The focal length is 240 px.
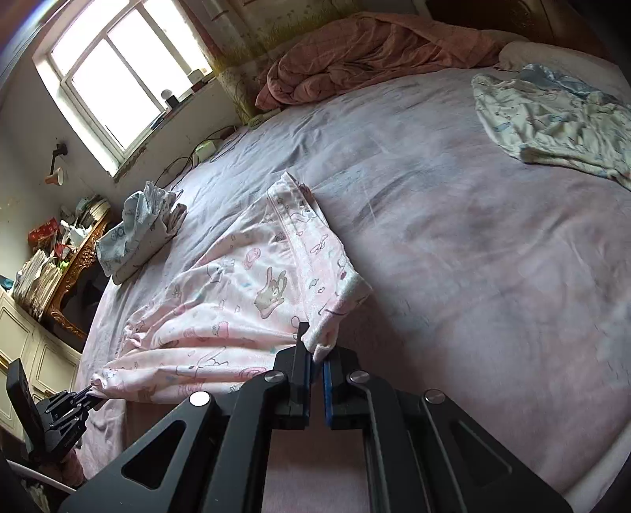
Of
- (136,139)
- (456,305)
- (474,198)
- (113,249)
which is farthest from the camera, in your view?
(136,139)

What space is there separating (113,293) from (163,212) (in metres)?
0.348

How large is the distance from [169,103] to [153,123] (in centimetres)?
17.9

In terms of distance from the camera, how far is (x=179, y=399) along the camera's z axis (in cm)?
13.7

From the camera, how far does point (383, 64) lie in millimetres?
599

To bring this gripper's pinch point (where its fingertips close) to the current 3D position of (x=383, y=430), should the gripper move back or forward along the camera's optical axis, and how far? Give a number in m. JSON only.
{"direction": "back", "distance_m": 0.075}

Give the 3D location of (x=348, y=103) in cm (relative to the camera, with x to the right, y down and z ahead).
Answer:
(9.0, -44.0, 54.7)

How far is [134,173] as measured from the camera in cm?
112.4

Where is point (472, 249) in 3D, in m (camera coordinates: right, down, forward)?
(0.121, -0.013, 0.160)

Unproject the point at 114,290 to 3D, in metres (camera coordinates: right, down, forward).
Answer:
(-0.645, 0.076, 0.576)

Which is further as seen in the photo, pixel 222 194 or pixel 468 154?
pixel 222 194

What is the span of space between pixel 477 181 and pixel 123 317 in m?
0.654

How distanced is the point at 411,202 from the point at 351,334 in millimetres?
144

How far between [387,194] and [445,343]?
0.574ft

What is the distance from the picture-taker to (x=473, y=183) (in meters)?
0.196

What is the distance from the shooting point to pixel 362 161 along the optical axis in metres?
0.328

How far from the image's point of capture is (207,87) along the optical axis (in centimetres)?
92.1

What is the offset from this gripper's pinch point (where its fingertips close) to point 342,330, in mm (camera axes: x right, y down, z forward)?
(19, 10, 42)

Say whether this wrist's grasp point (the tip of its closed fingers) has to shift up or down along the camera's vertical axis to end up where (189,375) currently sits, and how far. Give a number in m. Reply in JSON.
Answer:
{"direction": "down", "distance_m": 0.042}

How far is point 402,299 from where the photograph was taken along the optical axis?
0.165 meters

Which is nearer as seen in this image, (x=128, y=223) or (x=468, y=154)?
(x=468, y=154)

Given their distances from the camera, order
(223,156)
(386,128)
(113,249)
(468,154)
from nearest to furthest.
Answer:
(468,154)
(386,128)
(113,249)
(223,156)

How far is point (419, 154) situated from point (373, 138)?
12.5 centimetres

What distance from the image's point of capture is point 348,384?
78 millimetres

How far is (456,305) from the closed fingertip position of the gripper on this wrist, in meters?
0.094

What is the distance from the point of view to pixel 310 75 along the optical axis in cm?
71.2

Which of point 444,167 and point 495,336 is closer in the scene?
point 495,336
